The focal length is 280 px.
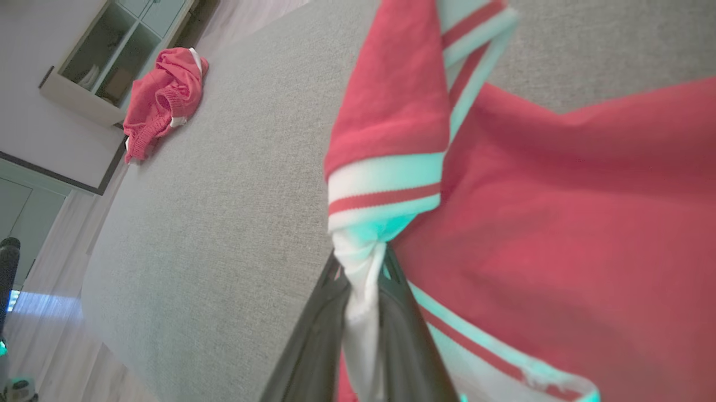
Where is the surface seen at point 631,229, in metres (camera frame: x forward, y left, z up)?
(0.088, -0.090, -0.002)

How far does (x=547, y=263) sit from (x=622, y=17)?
0.125 m

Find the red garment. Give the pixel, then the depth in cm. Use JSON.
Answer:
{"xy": [559, 212], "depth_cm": 10.0}

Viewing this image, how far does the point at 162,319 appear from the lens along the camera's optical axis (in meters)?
0.254

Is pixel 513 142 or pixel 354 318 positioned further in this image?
pixel 513 142

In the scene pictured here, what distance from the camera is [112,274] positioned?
0.353 metres

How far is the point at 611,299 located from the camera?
0.084 meters

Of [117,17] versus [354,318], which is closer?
[354,318]

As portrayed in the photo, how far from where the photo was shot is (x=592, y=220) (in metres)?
0.094

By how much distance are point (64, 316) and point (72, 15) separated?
1726mm

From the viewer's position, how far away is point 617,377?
0.081 metres

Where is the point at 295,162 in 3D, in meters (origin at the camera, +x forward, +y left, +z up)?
(0.204, 0.047, 0.045)

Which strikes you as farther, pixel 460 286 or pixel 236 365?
pixel 236 365

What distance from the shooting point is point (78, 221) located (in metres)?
1.887

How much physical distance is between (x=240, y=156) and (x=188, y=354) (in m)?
0.173

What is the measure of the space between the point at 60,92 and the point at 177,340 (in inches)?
78.80

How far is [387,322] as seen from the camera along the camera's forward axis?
6.9 centimetres

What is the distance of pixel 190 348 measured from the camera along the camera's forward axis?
0.724 feet
